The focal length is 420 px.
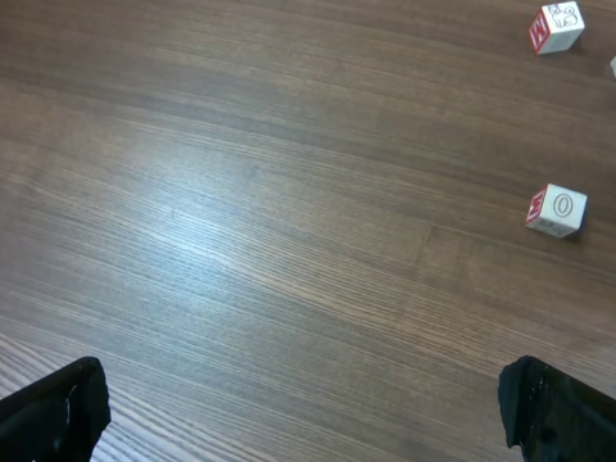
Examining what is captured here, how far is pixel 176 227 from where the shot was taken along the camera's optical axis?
0.38 m

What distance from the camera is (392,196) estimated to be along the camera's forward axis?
37.3 cm

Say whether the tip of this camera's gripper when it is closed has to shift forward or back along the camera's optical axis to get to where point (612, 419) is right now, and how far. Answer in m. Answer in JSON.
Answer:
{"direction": "back", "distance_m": 0.029}

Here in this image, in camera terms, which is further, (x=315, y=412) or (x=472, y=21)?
(x=472, y=21)

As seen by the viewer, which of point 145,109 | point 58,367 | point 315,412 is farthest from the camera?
point 145,109

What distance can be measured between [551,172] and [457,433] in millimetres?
238

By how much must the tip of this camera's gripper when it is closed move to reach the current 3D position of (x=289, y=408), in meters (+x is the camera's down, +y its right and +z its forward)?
(0.107, -0.015, 0.234)

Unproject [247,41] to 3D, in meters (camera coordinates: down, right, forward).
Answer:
(-0.196, -0.063, 0.432)

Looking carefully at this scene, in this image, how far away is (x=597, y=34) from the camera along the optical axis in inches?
16.03

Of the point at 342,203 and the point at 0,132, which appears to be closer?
the point at 342,203

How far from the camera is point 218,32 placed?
43.8 centimetres

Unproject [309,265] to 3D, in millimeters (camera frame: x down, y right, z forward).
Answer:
(29, 2, 361)

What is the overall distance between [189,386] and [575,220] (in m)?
0.34

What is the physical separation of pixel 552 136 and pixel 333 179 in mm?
206

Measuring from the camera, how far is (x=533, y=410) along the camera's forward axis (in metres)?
0.09

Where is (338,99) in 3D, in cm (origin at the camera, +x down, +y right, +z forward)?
(-12.8, 2.9, 40.5)

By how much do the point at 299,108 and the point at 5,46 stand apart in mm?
334

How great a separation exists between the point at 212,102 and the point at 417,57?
0.686 feet

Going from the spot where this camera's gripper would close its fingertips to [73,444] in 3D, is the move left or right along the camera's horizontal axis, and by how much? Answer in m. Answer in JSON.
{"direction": "left", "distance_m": 0.047}

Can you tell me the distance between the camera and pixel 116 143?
408mm

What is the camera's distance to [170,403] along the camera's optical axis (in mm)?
336

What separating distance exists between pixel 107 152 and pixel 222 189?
4.90 inches

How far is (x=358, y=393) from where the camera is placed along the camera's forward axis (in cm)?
32.9

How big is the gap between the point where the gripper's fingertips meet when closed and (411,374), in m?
0.26

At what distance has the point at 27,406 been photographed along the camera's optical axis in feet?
0.23

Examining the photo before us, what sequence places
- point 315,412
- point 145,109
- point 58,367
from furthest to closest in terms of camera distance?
point 145,109 > point 58,367 > point 315,412

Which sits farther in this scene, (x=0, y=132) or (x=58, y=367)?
(x=0, y=132)
